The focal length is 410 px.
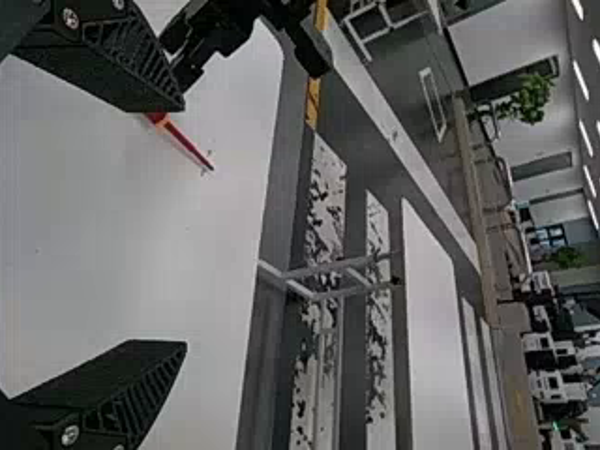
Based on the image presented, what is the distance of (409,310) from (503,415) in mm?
5294

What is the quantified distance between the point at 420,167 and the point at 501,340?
325.6cm

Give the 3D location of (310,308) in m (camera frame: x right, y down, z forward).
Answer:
(0.058, 0.429, 2.101)

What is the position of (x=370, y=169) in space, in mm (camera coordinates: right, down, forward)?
(571, -447, 3247)

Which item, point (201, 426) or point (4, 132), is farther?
point (201, 426)

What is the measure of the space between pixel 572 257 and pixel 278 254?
9837 mm

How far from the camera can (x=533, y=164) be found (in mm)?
8980

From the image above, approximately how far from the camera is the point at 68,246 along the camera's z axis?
1.417ft

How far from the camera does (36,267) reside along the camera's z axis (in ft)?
1.326

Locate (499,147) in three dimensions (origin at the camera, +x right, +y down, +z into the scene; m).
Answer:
(4.564, -1.783, 8.917)

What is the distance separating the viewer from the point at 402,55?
511.0cm

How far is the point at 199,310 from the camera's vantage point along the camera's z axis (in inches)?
21.65

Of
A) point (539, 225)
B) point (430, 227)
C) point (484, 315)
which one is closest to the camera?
point (430, 227)

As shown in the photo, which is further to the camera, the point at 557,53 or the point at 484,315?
the point at 557,53

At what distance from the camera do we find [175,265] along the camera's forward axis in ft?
1.756

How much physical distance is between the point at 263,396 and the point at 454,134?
21.524 ft

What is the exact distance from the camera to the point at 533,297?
7.033 meters

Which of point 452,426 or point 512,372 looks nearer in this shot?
point 452,426

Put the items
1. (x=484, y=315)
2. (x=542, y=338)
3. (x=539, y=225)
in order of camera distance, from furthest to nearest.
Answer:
(x=539, y=225) → (x=542, y=338) → (x=484, y=315)

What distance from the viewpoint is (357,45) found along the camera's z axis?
3.632m

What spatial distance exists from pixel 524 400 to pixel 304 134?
5806mm

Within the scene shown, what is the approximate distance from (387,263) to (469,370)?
2.242 m

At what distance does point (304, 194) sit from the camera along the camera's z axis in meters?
2.327
